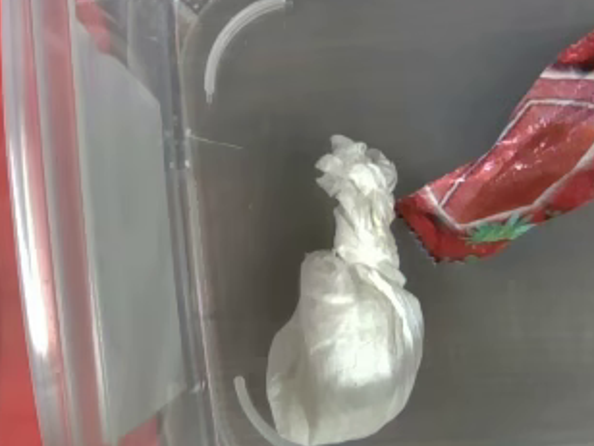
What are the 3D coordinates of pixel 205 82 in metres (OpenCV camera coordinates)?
(-0.030, -0.046, 0.205)

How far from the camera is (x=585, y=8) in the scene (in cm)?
21.0

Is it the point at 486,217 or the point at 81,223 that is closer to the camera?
the point at 81,223

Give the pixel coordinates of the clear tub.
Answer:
(95, 199)

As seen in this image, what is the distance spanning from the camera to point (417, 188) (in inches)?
8.06

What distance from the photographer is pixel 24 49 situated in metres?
0.105

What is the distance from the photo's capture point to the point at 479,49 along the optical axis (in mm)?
208

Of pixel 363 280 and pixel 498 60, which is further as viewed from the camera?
pixel 498 60

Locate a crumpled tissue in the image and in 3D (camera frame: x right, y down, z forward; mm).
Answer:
(346, 344), at (12, 31, 162)

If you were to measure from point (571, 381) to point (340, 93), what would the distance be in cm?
11.7

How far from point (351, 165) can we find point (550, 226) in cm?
7.1

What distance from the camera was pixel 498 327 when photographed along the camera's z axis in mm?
202

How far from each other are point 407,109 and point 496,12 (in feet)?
0.137

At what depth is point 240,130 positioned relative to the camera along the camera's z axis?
0.205m

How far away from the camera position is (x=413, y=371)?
0.555ft

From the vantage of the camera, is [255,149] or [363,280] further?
[255,149]

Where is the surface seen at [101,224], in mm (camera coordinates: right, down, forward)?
(-38, 0, 119)

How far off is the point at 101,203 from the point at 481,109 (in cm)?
13.4

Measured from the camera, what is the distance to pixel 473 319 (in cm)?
20.2
